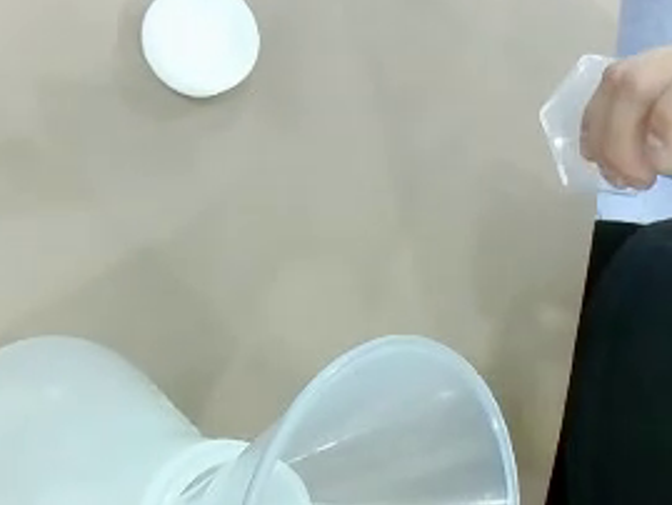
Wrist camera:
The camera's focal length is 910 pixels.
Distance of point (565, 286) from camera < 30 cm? nope
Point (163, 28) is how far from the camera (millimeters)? 394 mm
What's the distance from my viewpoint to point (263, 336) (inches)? 16.3 in
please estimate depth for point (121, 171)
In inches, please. 15.1 in
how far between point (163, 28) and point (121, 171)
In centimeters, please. 6.8 cm
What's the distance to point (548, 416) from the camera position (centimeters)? 52.0 cm
